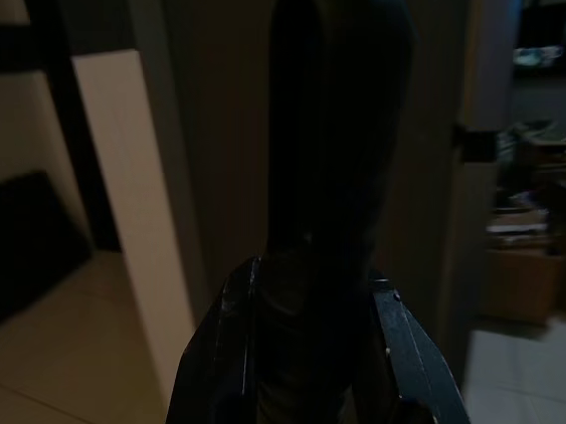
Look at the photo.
Q1. Using depth, how far is the point at 339,396 from the point at 296,333? Tell me briefly.
A1. The distance separating the point at 339,396 and the point at 296,333 is roughly 24mm.

Q2. How far away from the viewer does the point at 364,238 sit? Tell me briefly.
A2. From the viewpoint of this photo, the point at 364,238 is 67mm away.

Q3. how far away is the point at 296,333 from the camera in this shot
Tell me briefly.
A3. Looking through the camera, the point at 296,333 is about 74mm away.

